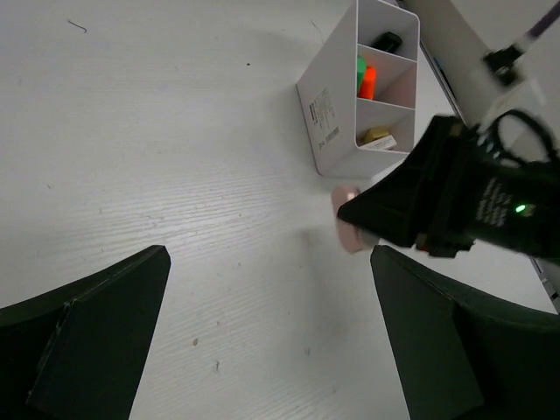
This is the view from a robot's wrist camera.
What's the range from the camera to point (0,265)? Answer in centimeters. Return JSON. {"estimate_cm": 24.1}
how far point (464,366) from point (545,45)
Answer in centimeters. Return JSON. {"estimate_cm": 67.4}
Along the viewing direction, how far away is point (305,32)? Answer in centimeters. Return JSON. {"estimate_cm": 50.6}
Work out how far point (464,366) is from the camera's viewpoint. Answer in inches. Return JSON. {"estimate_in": 3.0}
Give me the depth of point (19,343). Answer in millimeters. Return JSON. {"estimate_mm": 67}
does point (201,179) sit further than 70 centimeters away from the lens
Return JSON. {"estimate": false}
